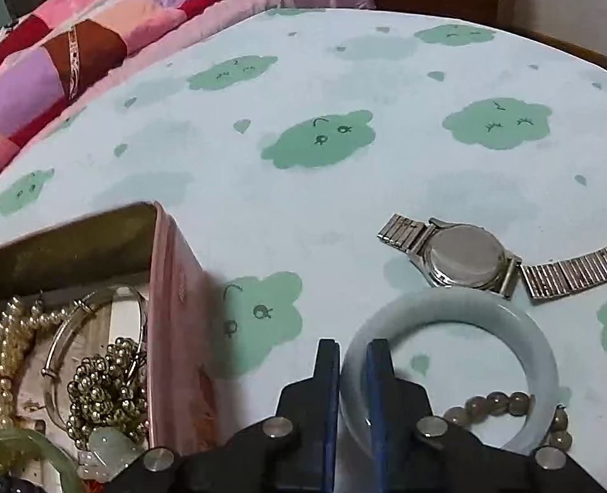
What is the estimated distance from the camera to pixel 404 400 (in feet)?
0.295

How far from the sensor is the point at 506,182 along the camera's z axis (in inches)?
6.86

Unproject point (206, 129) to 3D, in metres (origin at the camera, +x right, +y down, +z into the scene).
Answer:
(-0.065, -0.077, 0.242)

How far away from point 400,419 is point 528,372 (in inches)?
2.67

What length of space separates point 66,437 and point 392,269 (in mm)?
163

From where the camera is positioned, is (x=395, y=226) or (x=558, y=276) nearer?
(x=558, y=276)

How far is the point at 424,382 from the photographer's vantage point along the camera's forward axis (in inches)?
5.03

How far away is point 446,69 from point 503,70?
4.3cm

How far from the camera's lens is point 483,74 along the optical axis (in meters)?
0.230

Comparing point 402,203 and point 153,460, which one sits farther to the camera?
point 402,203

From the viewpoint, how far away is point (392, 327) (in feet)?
0.455

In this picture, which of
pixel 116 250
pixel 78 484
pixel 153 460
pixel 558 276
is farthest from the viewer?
pixel 116 250

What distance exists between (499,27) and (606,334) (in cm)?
150.0

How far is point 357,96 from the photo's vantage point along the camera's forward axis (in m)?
0.234

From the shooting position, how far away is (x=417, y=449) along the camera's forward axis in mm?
73

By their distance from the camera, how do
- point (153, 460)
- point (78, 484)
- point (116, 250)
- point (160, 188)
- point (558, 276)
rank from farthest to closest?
point (160, 188) > point (116, 250) > point (558, 276) > point (78, 484) > point (153, 460)

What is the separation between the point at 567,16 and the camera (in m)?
1.181

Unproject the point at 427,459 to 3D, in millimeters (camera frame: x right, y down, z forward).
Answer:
(25, 45, 70)

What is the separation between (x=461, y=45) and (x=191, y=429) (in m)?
0.305

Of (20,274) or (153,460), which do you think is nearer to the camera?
(153,460)

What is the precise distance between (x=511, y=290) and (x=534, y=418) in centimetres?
5.4

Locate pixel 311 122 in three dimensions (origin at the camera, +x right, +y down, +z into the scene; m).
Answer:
(0.004, -0.075, 0.226)

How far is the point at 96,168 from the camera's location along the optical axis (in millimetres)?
241
